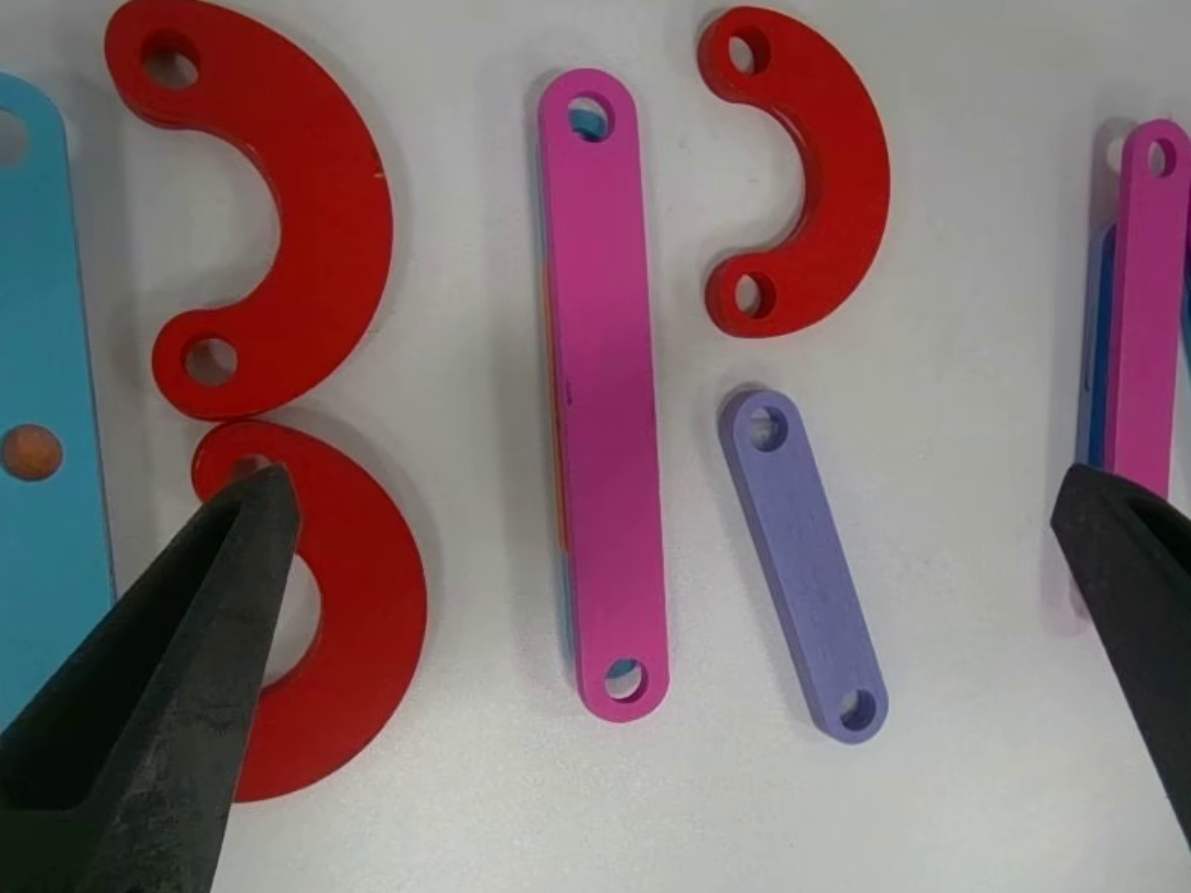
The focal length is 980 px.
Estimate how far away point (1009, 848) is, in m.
0.262
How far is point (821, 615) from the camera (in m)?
0.225
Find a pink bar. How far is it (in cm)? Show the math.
Pixel: (593, 170)
Edges: (585, 70), (624, 720)
Apparent size = √((624 − 585)² + (720 − 70)²) = 651 px
Physical size ≈ 13.2 cm
Depth = focal length × physical size / apparent size = 980 × 13.2 / 651 = 19.9 cm
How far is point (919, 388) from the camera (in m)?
0.237
